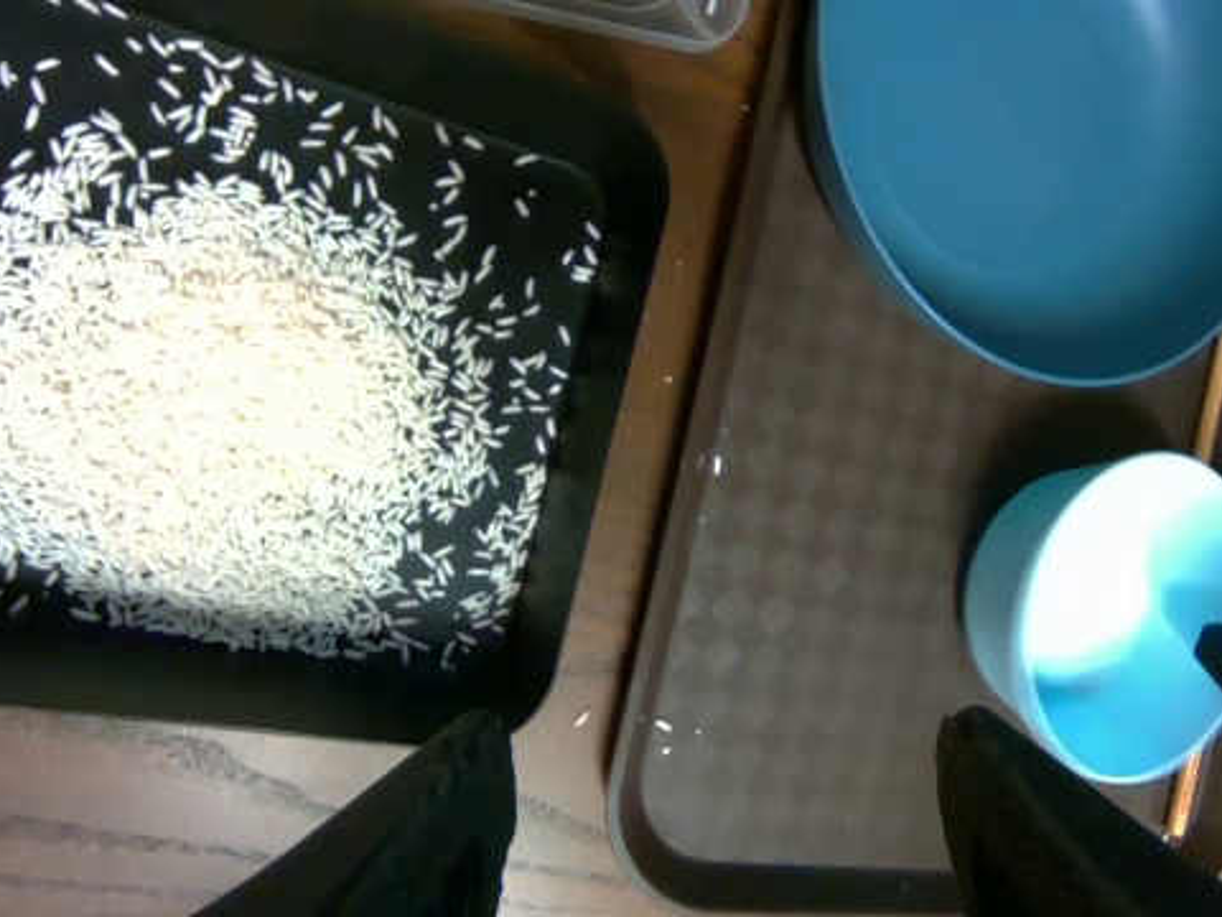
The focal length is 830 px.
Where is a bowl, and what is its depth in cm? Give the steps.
Location: (1116, 556)
Edges: (1085, 470), (1154, 778)
Size in the image = √((1154 − 1085)² + (778 − 470)²) = 316 px
True size ≈ 12.2 cm
Depth = focal length × true size ÷ size in the image = 830 × 12.2 ÷ 316 = 32.0 cm
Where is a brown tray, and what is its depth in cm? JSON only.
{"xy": [869, 436], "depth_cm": 30.6}
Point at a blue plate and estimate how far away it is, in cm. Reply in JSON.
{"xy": [1060, 138], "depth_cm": 32.1}
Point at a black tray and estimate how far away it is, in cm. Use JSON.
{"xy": [36, 661], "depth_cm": 21.3}
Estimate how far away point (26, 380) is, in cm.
21.8
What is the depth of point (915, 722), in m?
0.32
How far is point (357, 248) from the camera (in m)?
0.24
